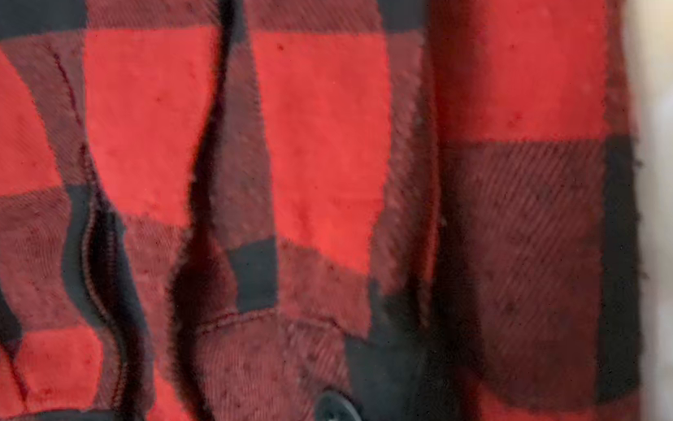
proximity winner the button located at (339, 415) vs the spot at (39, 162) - the button located at (339, 415)
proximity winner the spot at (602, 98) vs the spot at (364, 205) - the spot at (602, 98)
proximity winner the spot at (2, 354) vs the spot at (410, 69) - the spot at (410, 69)
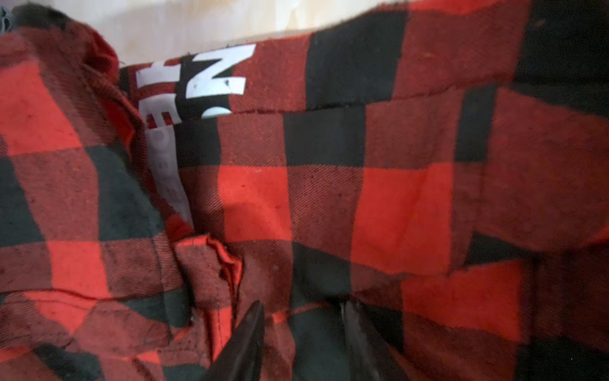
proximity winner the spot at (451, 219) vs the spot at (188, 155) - the spot at (451, 219)
